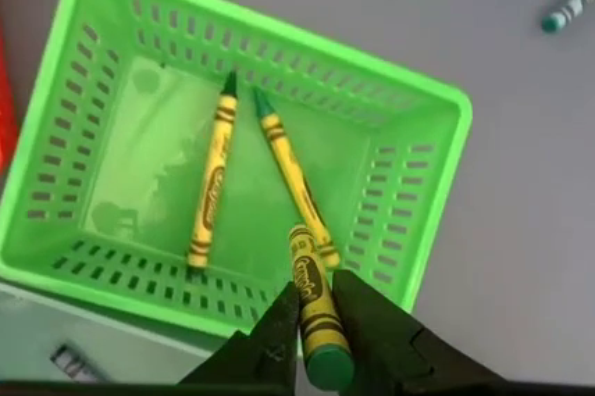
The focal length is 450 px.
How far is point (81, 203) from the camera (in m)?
0.201
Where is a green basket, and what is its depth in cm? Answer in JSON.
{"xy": [149, 39], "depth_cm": 19.0}
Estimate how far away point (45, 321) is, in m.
0.206
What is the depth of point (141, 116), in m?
0.206
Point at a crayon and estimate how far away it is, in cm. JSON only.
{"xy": [270, 121], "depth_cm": 20.6}
